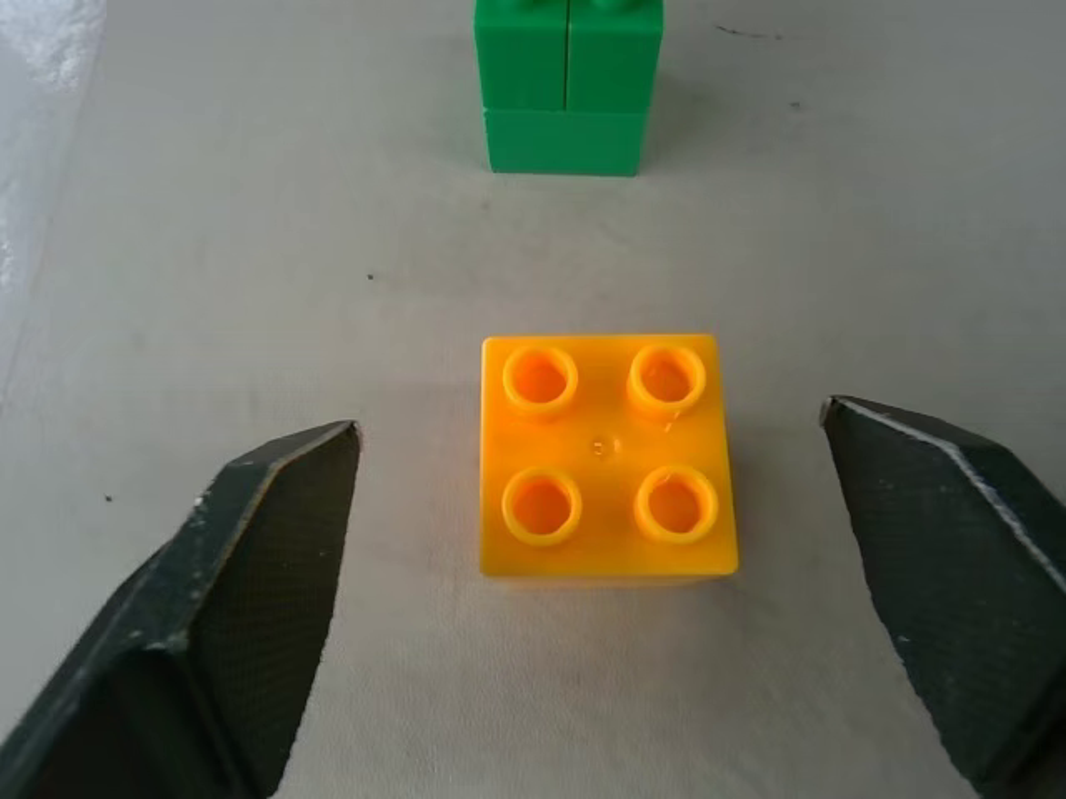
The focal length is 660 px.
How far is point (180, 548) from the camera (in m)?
0.064
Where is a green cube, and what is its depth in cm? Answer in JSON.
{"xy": [520, 34], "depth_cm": 11.0}
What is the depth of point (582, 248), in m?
0.131
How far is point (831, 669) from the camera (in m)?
0.103
